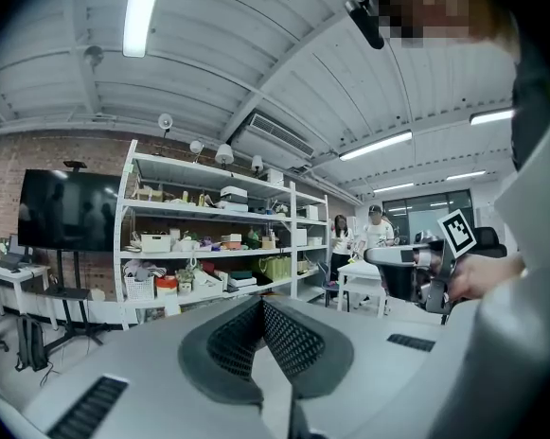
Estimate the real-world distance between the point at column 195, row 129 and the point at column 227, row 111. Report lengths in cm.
64.2 centimeters

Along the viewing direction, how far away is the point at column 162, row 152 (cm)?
145.7 centimeters

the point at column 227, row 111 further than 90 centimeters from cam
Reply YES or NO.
YES

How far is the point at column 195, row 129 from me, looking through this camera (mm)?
1847 millimeters

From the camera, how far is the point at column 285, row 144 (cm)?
216.9 centimeters

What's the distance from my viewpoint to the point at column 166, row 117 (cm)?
96.3 centimeters

